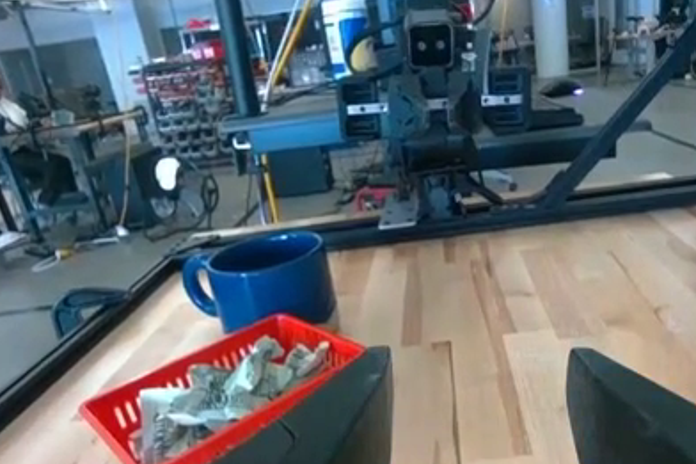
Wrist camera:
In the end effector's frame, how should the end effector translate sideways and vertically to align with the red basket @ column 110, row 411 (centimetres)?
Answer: left: 21.0 / down: 14.8
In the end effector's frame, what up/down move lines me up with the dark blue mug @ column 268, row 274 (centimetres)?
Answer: down: 9.5
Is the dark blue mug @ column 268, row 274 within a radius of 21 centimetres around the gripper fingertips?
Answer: no
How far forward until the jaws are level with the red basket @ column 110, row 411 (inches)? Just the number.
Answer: 8.2
